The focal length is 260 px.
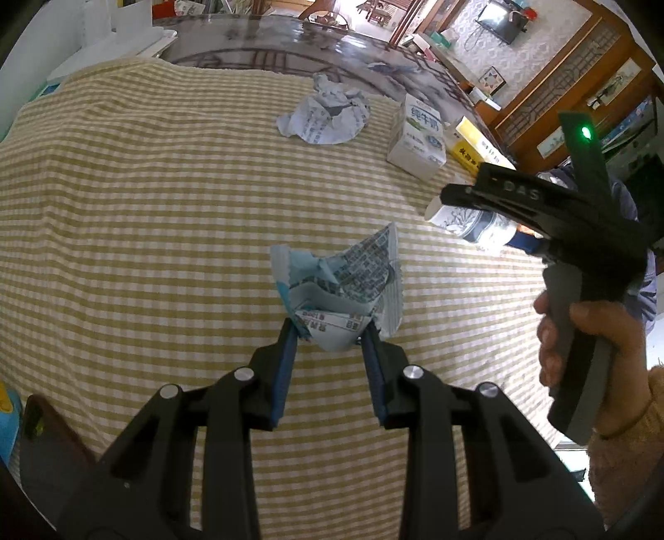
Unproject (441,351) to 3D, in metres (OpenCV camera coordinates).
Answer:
(0.089, 0.073, 0.183)

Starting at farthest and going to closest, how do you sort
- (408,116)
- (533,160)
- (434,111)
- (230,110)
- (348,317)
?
(533,160), (434,111), (408,116), (230,110), (348,317)

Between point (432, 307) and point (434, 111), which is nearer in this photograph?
point (432, 307)

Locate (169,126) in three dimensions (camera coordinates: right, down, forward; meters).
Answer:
(-0.148, -0.122, 0.176)

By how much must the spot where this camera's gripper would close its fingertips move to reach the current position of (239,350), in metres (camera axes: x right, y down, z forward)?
(-0.054, 0.019, 0.009)

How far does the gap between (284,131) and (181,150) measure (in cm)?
9.4

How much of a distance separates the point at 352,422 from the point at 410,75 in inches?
21.56

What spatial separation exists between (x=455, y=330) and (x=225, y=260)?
0.188 m

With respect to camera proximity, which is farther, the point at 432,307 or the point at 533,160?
the point at 533,160

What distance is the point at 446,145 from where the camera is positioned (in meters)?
0.284

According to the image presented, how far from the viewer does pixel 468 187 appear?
0.156m

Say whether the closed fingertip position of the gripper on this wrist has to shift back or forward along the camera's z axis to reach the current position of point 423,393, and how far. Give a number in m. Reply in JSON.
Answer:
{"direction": "back", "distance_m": 0.063}

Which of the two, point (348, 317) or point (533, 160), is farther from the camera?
point (533, 160)

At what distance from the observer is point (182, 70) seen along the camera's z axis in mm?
204

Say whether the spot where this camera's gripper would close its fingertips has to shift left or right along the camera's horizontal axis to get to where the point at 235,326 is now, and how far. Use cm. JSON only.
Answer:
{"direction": "left", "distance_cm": 5.7}

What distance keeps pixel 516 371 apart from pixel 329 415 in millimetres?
214

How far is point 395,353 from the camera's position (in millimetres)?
91

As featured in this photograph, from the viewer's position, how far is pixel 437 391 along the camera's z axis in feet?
0.221

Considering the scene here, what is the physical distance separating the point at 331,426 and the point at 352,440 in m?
0.019

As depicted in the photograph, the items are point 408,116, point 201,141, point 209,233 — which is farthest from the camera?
point 408,116

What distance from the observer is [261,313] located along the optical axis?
0.152m

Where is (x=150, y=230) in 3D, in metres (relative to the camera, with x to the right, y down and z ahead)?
(-0.125, -0.021, 0.144)

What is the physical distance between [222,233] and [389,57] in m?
0.512

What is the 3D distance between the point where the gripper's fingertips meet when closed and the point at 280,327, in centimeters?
3.8

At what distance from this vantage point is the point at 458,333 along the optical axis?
0.195 metres

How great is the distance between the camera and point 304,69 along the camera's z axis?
0.277 metres

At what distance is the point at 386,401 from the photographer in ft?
0.226
